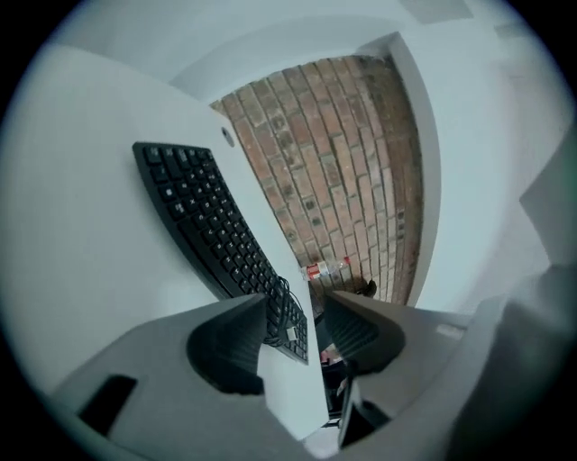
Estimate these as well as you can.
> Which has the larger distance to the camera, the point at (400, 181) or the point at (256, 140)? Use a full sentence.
Of the two, the point at (400, 181) and the point at (256, 140), the farther is the point at (400, 181).
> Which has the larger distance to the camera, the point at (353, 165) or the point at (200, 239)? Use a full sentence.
Of the two, the point at (353, 165) and the point at (200, 239), the farther is the point at (353, 165).
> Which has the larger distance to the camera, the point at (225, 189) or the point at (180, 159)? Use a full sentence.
Of the two, the point at (225, 189) and the point at (180, 159), the farther is the point at (225, 189).
